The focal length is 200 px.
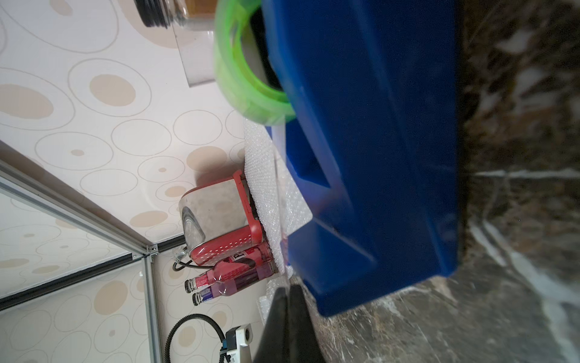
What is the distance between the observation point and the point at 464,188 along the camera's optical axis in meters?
0.082

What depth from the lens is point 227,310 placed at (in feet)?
2.600

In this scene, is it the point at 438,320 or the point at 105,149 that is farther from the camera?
the point at 105,149

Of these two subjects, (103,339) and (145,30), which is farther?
(103,339)

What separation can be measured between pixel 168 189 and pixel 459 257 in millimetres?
666

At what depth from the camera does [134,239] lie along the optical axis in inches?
28.28

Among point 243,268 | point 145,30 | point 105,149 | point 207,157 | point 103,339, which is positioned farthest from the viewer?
point 103,339

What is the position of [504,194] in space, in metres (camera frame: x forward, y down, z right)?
(0.071, 0.004, 0.075)

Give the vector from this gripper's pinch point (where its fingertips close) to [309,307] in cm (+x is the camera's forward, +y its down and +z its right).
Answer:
(23.8, 14.3, 3.3)

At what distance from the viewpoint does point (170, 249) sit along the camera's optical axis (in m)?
0.854

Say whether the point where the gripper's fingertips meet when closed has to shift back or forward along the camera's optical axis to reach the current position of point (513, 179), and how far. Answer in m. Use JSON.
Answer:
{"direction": "back", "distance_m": 0.027}

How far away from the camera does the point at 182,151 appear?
1.659ft

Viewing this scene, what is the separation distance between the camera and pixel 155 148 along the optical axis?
1.516 ft

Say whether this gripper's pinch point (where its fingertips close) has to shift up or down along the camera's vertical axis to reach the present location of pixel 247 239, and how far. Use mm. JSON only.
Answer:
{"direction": "down", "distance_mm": 90}

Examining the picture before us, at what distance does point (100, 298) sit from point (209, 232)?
0.638 meters

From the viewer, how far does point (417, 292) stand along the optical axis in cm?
11.8

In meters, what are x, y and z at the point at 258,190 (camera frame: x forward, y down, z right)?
(0.439, 0.021, -0.066)

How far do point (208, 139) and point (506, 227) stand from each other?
53.0 centimetres

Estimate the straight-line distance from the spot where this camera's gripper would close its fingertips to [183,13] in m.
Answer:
0.168

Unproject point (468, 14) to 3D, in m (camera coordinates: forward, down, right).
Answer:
(0.067, -0.051, 0.059)

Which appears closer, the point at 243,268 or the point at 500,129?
the point at 500,129

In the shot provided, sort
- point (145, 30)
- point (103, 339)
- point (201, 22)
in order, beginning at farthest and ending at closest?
point (103, 339), point (145, 30), point (201, 22)

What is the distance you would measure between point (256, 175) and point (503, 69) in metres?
0.384

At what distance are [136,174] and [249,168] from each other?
28.9cm

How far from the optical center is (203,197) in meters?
0.516

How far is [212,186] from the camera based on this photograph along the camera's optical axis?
535 mm

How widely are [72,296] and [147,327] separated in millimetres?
295
